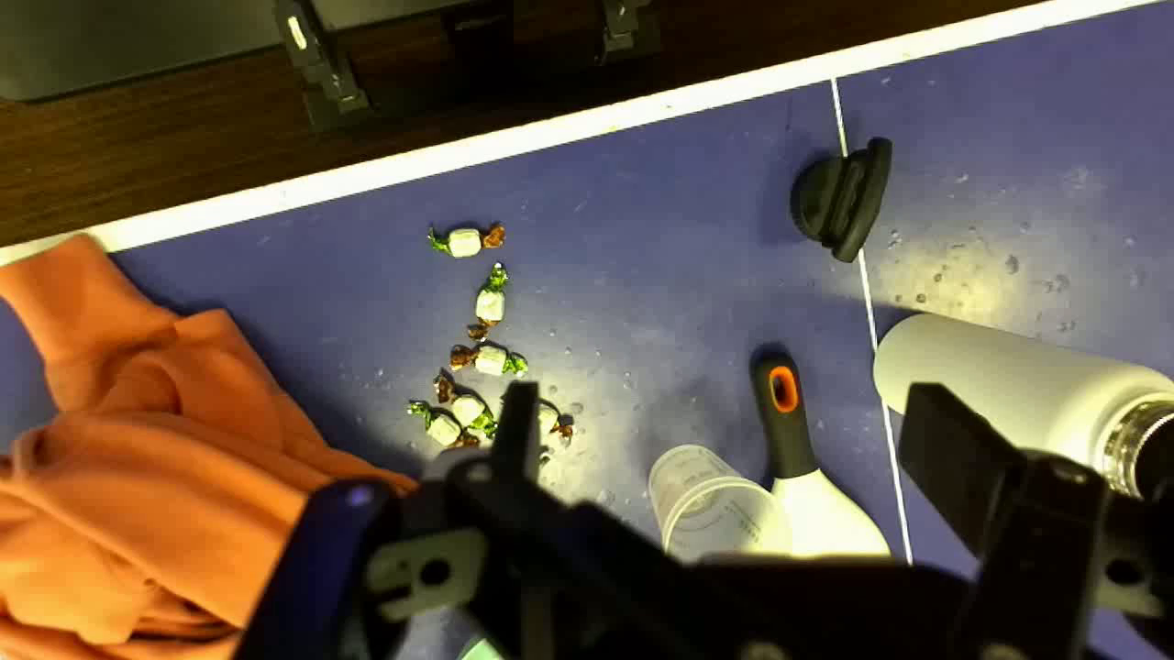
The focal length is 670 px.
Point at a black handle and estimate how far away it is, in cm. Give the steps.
Location: (787, 431)
Endpoints: (766, 347), (795, 476)
Apparent size = √((795 − 766)² + (476 − 347)²) = 132 px
Actual size ≈ 11.1 cm
Distance = focal length × actual size / apparent size = 670 × 11.1 / 132 = 56.3 cm
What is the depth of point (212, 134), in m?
1.210
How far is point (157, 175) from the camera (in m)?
1.210
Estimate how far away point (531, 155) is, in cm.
50.5
